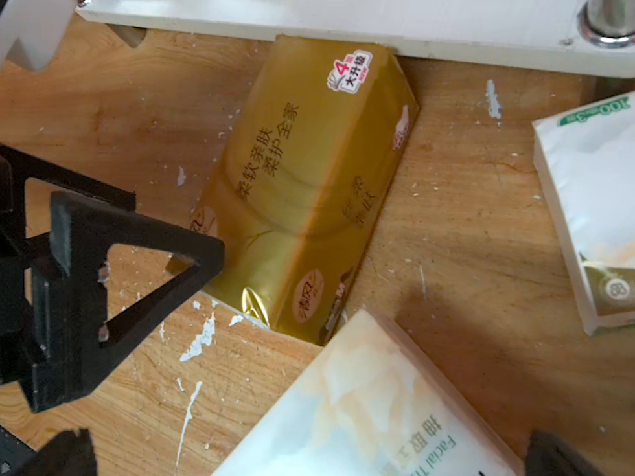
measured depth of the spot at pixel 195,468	28.4 cm.
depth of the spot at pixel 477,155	26.3 cm.
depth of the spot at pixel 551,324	21.9 cm.
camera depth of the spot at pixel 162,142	40.7 cm.
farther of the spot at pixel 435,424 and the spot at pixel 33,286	The spot at pixel 435,424.
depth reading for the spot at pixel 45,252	15.9 cm.
